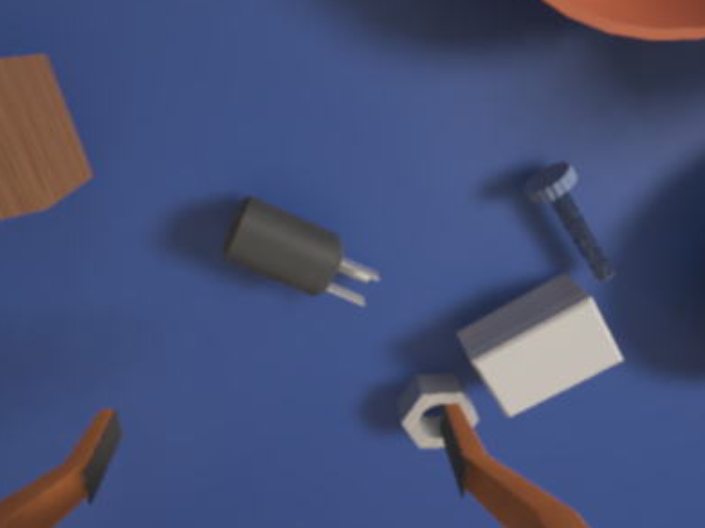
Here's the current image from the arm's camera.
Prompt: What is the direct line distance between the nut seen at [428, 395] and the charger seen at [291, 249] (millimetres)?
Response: Roughly 100 millimetres in a straight line.

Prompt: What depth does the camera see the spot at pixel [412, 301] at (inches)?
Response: 10.3 inches, roughly.

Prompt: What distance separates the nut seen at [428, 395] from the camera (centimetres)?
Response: I'd say 26.2 centimetres.

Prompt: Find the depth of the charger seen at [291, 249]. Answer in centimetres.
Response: It's about 21.8 centimetres away.

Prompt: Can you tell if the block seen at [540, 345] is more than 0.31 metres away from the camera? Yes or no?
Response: No

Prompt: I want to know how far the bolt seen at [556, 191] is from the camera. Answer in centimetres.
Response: Roughly 22.7 centimetres.

